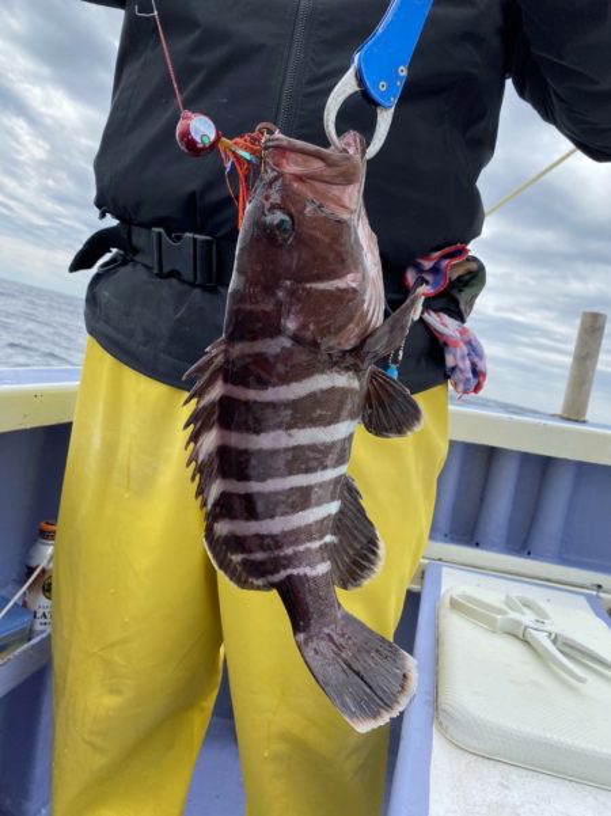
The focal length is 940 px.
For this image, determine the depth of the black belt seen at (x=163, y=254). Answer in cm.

approx. 98.8 cm

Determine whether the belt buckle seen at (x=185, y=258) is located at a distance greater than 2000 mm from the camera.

no

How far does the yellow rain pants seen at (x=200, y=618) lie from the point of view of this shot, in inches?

approx. 40.8 in

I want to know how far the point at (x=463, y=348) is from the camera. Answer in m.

approx. 1.013 m

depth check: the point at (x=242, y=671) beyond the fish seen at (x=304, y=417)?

yes

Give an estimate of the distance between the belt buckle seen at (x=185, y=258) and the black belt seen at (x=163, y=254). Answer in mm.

approx. 36 mm

